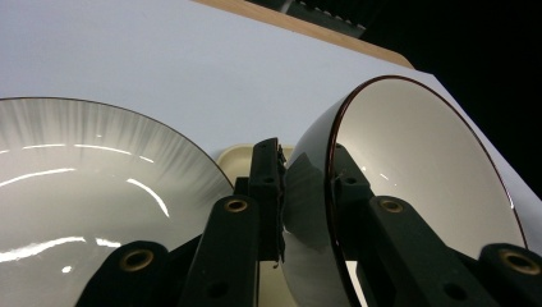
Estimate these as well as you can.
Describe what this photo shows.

A black gripper pinches the side of a white bowl with a dark brown rim, which is tipped on its side. A wide, shiny white dish is on the left, and part of a cream-coloured item shows behind the gripper. They are over a pale surface with a wooden strip along its far edge, and the area beyond it is dark.

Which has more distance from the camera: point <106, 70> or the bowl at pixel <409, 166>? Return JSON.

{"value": "point <106, 70>"}

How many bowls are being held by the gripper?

The gripper is holding one bowl.

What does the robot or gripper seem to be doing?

It seems to be picking up or moving a piece of tableware by its side.

